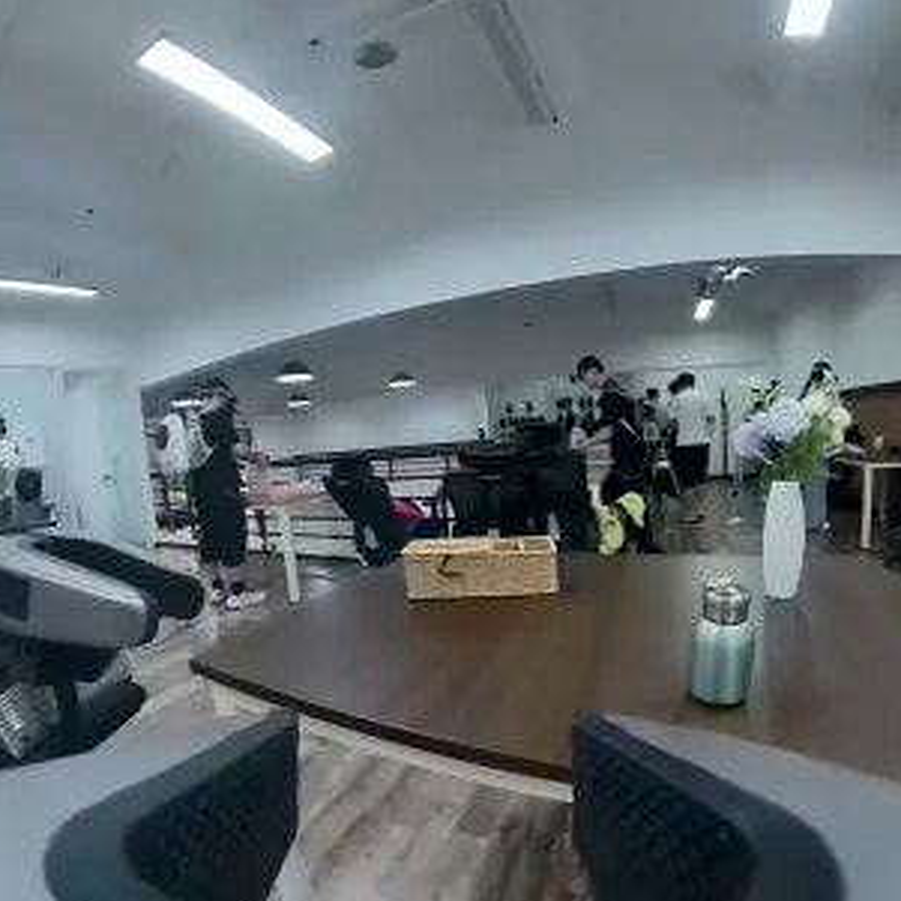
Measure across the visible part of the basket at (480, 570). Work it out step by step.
Actual size ≈ 29.9 cm
Edge pixels: (405, 570), (555, 565)
Size in pixels = √((555 − 405)² + (570 − 565)²) = 150 px
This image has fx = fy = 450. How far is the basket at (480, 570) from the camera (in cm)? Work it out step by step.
Distance = focal length × actual size ÷ size in pixels = 450 × 29.9 ÷ 150 = 89.7 cm
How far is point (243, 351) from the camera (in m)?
4.218
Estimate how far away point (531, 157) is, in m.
2.732
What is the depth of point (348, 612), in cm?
85.6
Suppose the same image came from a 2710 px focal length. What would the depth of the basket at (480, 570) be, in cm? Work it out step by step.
Distance = focal length × actual size ÷ size in pixels = 2710 × 29.9 ÷ 150 = 540.2 cm
